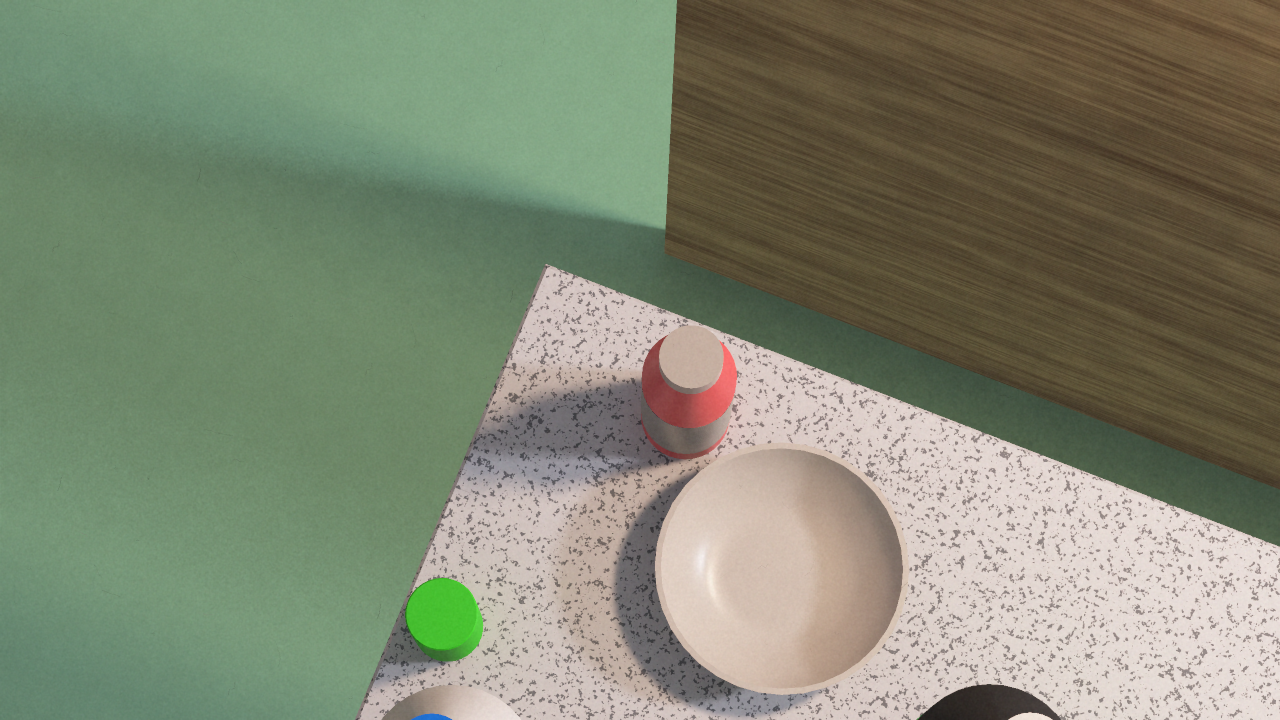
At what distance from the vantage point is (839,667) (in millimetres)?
1324

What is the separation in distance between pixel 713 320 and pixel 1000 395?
0.238 metres

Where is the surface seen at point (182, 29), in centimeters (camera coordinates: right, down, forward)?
(-37.8, -27.3, 221.8)

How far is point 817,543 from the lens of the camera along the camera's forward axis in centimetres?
135.7

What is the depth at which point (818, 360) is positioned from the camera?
7.080 feet

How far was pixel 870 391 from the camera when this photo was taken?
1.379m

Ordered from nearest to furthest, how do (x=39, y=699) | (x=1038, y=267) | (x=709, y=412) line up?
(x=709, y=412) → (x=1038, y=267) → (x=39, y=699)

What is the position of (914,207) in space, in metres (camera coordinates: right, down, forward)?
(0.185, -0.103, 1.811)

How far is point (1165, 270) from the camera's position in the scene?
5.689 ft

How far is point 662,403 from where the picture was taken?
1.272m

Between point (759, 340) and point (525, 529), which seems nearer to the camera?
point (525, 529)

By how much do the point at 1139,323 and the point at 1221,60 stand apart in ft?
1.639

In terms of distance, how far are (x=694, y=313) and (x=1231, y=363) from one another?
475 millimetres

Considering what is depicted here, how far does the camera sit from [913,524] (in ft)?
4.472

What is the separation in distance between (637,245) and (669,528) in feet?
2.831

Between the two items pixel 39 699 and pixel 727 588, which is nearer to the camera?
pixel 727 588

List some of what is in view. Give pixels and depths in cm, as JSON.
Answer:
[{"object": "cylinder", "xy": [444, 619], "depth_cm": 130.2}, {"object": "bottle", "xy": [687, 392], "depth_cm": 124.9}]

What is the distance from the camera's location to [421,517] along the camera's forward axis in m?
2.128
